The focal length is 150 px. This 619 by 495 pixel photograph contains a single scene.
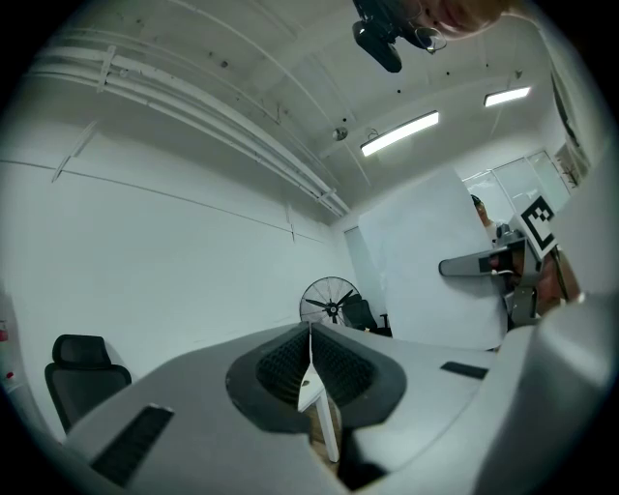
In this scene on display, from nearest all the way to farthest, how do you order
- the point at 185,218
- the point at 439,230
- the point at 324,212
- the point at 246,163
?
the point at 439,230 → the point at 185,218 → the point at 246,163 → the point at 324,212

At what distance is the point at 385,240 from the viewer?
246 mm

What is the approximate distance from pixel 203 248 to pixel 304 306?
4.098ft

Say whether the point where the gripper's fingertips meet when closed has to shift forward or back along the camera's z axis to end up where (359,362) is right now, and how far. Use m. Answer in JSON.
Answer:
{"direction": "back", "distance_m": 0.050}

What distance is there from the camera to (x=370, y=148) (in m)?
1.705

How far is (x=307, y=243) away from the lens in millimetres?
2315

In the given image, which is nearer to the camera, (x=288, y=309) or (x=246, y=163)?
(x=288, y=309)

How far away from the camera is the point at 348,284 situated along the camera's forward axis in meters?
1.769

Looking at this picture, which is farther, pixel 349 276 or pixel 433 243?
pixel 349 276

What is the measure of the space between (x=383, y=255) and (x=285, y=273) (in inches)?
60.81

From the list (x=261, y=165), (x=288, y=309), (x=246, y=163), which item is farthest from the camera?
(x=261, y=165)

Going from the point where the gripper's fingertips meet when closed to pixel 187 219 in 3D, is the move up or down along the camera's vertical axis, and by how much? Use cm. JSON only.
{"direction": "up", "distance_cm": 28.4}

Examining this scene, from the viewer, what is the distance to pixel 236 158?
1648mm

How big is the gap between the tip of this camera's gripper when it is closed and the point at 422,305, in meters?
0.203

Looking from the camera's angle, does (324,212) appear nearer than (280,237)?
No

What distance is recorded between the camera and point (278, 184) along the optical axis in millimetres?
2233

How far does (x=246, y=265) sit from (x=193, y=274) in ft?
1.575

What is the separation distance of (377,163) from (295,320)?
130.66 inches

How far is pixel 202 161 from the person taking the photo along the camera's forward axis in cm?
121.4

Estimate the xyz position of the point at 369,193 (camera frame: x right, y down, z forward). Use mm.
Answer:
(1266, -1139, 2813)

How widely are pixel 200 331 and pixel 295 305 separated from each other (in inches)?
40.76

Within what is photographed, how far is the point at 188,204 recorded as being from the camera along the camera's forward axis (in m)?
1.006

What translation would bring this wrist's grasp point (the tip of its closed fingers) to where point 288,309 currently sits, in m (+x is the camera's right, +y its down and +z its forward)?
(-0.235, 0.632, 1.429)

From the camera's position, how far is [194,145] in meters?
1.164

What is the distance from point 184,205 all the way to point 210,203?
25.2 centimetres

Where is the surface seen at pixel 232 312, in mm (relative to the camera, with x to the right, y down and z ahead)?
(-622, 525, 1051)

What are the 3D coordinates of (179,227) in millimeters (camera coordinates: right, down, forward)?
(-1005, -160, 907)
